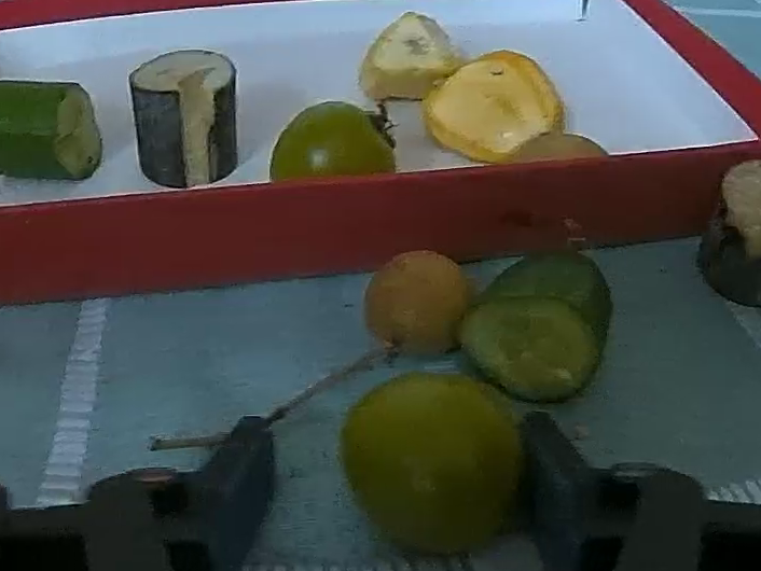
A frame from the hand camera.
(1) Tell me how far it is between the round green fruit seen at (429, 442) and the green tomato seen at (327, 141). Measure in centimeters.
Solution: 11.9
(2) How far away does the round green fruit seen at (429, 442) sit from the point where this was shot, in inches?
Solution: 5.2
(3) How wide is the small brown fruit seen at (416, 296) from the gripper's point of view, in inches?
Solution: 1.0
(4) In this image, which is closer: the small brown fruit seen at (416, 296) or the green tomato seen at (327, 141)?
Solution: small brown fruit
